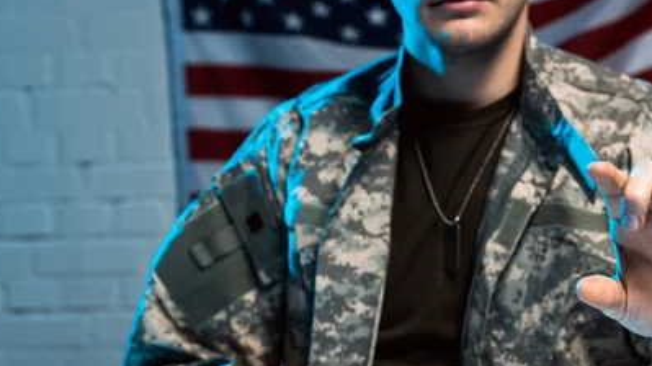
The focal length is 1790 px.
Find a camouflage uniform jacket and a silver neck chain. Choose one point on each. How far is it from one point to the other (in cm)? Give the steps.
Camouflage uniform jacket: pixel (522, 298), depth ≈ 168.1 cm
Silver neck chain: pixel (476, 177), depth ≈ 175.9 cm
Difference across the image ≈ 12.7 cm
Depth difference = 175.9 - 168.1 = 7.8 cm
Straight-line distance = sqrt(difference across the image^2 + depth difference^2) = sqrt(12.7^2 + 7.8^2) = 14.9 cm
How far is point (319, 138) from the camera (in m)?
1.764
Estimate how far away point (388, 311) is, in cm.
173.5
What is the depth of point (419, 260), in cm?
174.1
